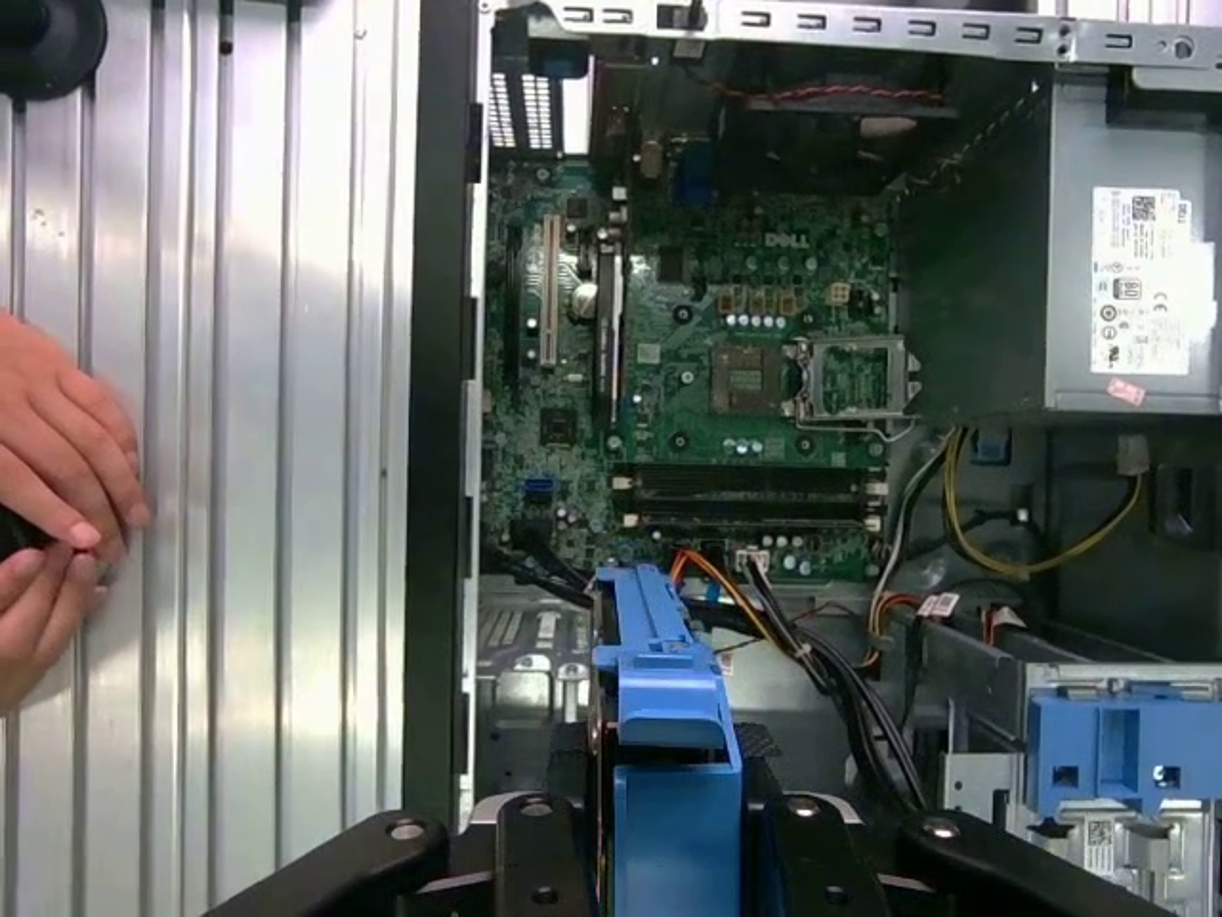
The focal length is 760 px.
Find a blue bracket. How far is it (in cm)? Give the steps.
Pixel: (676, 778)
Edges: (620, 746), (734, 737)
Size in pixels = sqrt((734 - 620)^2 + (746 - 737)^2) = 114 px
Actual size ≈ 2.0 cm
Distance = focal length * actual size / size in pixels = 760 * 2.0 / 114 = 13.3 cm
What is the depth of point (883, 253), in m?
0.452
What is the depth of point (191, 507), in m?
0.454
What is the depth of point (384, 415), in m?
0.459
